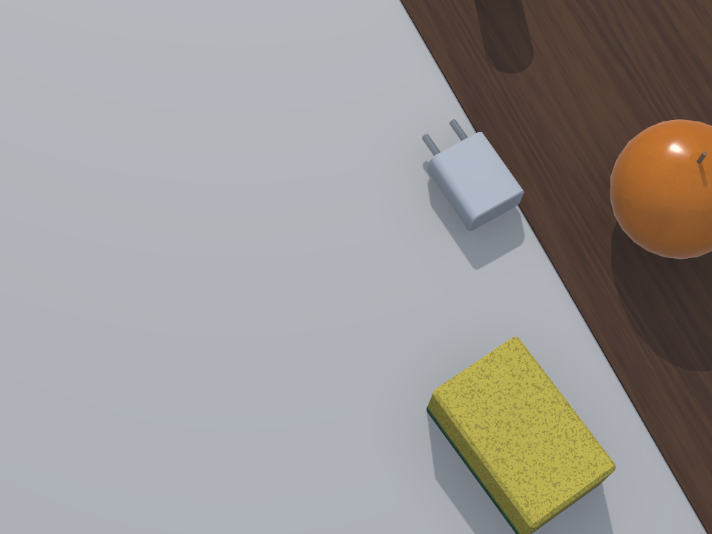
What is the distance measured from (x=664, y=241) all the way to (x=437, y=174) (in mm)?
132

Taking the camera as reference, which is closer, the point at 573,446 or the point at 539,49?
the point at 573,446

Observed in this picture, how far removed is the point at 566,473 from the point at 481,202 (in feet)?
0.528

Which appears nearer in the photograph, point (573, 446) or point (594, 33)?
point (573, 446)

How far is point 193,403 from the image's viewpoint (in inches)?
29.51

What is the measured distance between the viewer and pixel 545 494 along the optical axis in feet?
2.323

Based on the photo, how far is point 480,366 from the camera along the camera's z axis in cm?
73.1

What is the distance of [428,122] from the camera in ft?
2.689

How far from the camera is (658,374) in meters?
0.770

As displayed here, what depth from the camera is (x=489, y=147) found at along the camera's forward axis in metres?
0.791

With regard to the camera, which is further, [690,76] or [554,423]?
[690,76]

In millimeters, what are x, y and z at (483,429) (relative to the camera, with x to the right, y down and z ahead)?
(66, 84, 718)

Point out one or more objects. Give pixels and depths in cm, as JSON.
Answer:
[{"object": "plug", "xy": [473, 179], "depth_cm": 78.3}]

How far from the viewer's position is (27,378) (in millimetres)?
749

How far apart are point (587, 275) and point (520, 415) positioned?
0.357 ft

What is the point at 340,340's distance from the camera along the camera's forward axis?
0.768 metres

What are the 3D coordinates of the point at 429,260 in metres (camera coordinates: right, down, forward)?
(0.041, -0.004, 0.788)

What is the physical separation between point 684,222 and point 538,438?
140mm
